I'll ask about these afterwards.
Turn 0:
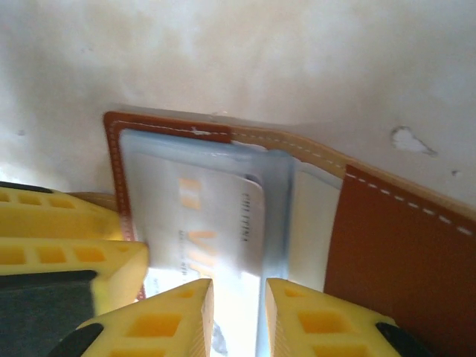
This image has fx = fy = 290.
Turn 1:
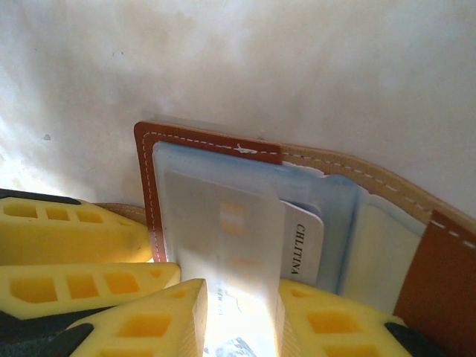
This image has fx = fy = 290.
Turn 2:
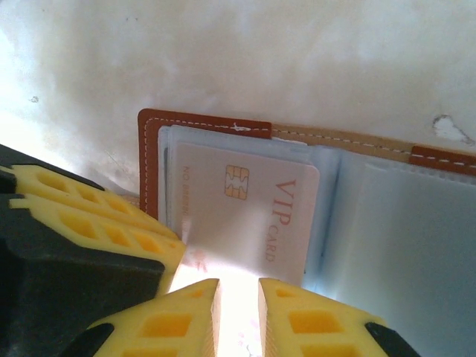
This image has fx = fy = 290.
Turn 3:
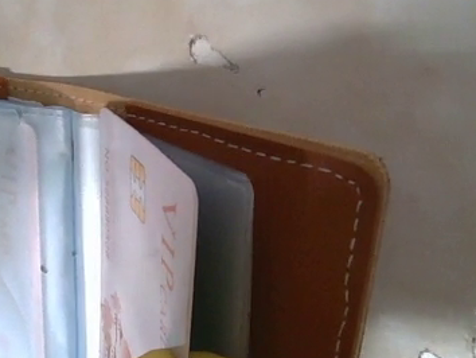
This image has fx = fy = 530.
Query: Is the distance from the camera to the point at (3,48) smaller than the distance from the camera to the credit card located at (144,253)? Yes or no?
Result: No
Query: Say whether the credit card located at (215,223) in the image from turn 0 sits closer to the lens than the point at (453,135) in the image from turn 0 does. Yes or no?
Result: No
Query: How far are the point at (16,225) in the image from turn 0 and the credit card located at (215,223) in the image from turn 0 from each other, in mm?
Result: About 78 mm.
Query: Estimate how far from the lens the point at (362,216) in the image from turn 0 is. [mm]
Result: 80 mm.
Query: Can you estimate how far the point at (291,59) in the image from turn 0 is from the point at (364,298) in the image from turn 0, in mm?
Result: Just about 68 mm.
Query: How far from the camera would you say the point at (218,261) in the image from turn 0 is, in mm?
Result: About 104 mm.
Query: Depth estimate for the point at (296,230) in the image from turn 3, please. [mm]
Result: About 110 mm.
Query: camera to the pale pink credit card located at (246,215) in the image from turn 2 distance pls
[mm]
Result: 103 mm from the camera.
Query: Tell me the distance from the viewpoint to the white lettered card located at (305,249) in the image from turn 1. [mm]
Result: 84 mm or so.
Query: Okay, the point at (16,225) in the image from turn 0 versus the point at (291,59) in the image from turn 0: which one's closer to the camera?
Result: the point at (291,59) in the image from turn 0
